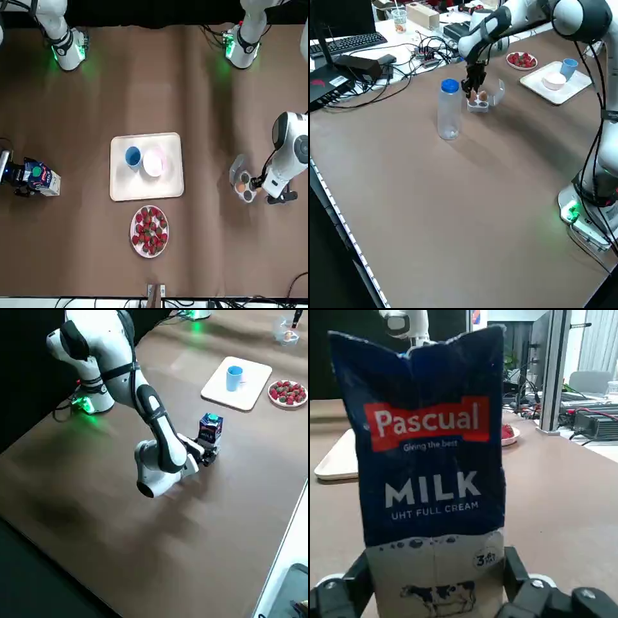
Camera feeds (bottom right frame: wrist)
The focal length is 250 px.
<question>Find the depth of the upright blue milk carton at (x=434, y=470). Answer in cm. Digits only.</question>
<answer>10.7</answer>
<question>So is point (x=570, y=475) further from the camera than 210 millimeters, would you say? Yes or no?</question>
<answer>Yes</answer>
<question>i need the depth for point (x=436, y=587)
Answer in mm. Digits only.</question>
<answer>124</answer>
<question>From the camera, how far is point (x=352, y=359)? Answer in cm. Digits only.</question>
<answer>8.5</answer>
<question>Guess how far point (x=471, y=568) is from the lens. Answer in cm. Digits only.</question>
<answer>12.5</answer>
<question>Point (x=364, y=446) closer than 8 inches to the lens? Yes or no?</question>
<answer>Yes</answer>
